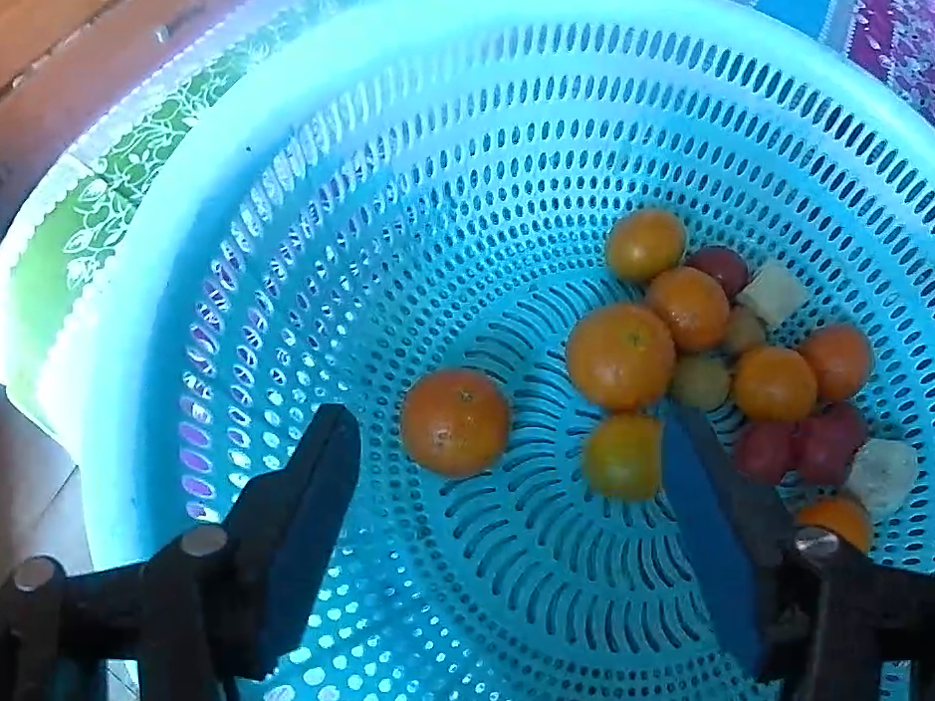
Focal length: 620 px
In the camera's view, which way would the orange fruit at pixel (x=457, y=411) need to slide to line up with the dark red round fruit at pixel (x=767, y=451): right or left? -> right
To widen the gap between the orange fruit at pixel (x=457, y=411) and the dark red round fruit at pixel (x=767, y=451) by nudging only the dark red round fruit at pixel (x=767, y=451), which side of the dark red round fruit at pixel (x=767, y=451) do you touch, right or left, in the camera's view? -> left
